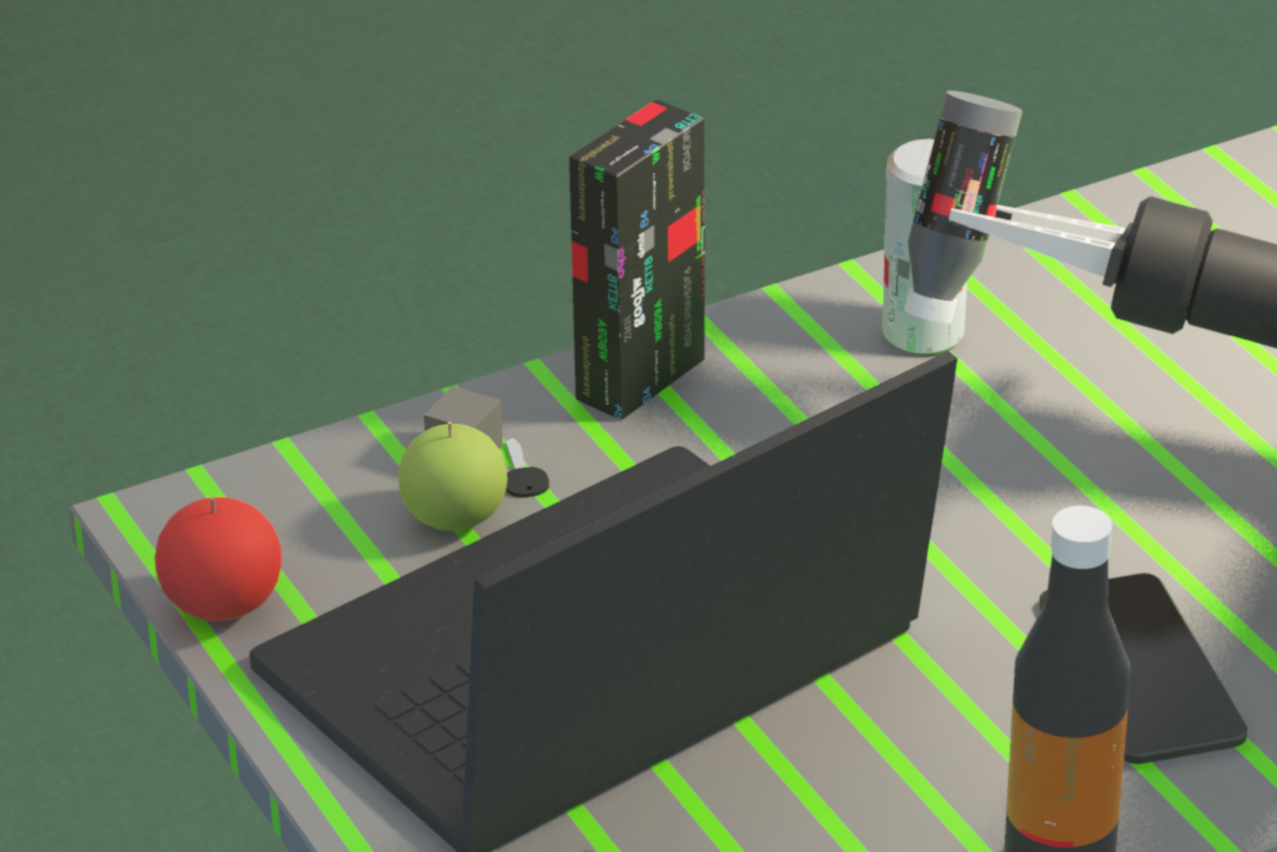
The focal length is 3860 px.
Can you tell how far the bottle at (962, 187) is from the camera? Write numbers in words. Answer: two hundred thirty-two centimetres
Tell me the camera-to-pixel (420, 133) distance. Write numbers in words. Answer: four hundred fifty-two centimetres
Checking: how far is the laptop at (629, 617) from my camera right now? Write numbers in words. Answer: two hundred five centimetres
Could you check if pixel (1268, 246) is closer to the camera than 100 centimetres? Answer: nope
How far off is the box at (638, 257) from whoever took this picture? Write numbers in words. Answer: two hundred thirty-seven centimetres
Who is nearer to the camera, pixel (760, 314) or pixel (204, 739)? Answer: pixel (760, 314)
